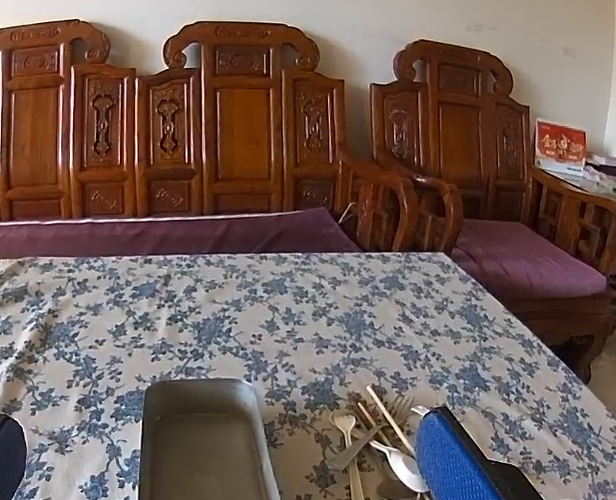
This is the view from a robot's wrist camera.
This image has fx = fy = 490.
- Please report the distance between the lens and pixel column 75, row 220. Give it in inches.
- 57.0 inches
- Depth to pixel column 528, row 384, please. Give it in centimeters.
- 65.6 centimeters
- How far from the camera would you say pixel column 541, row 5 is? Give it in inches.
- 68.7 inches
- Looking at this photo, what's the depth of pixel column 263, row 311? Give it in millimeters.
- 790 millimeters
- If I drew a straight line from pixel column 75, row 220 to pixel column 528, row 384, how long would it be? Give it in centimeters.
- 137.2 centimeters
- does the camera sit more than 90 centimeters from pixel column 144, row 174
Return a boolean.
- true
